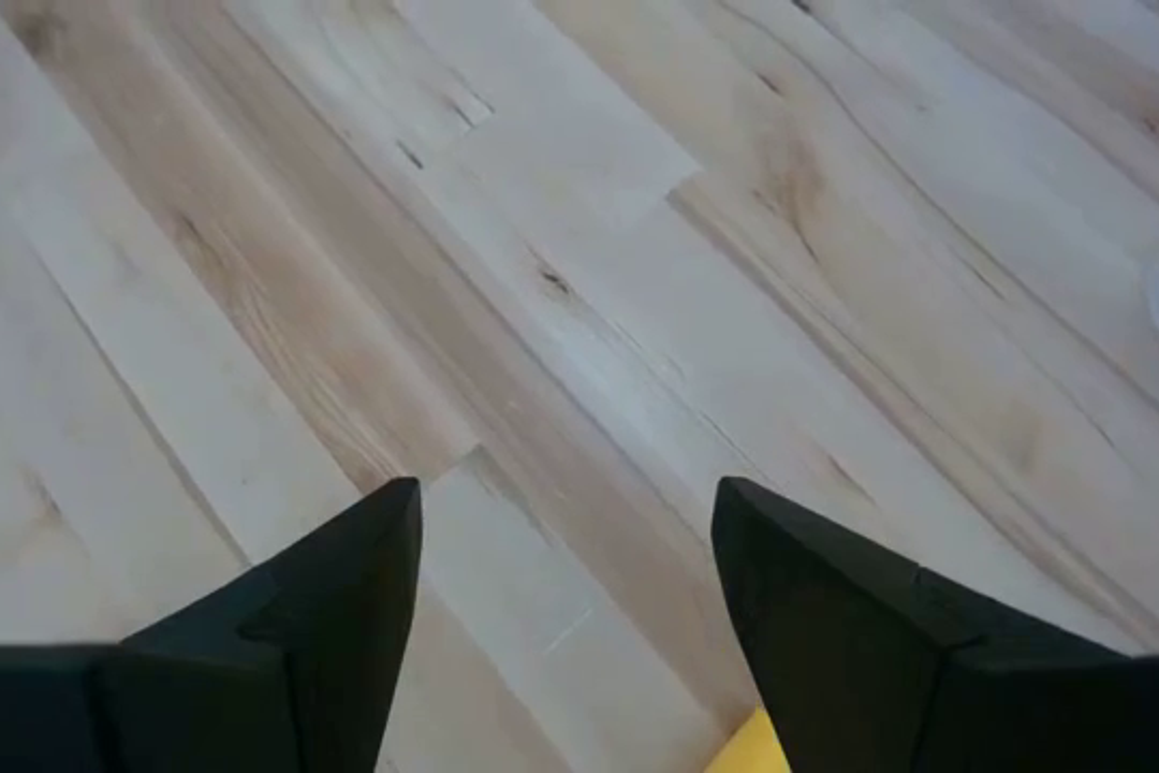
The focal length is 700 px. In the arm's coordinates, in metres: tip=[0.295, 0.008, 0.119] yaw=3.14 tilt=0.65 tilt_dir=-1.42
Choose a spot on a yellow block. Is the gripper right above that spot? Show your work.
Yellow block: pixel (752, 737)
Going straight down, the gripper lands at: (585, 555)
Gap right in the picture ≈ 0.047 m
Gap up in the picture ≈ -0.052 m
Picture right, in the arm's axes = (cos(yaw), sin(yaw)) = (cos(3.14), sin(3.14)) = (-1.000, 0.002)
Picture up, in the arm's axes = (-sin(yaw), cos(yaw)) = (-0.002, -1.000)
Move = gap right · picture right + gap up · picture up = 0.047 · (-1.000, 0.002) + (-0.052) · (-0.002, -1.000) = (-0.047, 0.052) m
Target = tip + move = (0.295, 0.008) + (-0.047, 0.052) = (0.248, 0.060) m
Length of the move = √((-0.047)² + 0.052²) = 0.070 m
Lined up (within 0.02 m)? 0.070 ≥ 0.02, so no
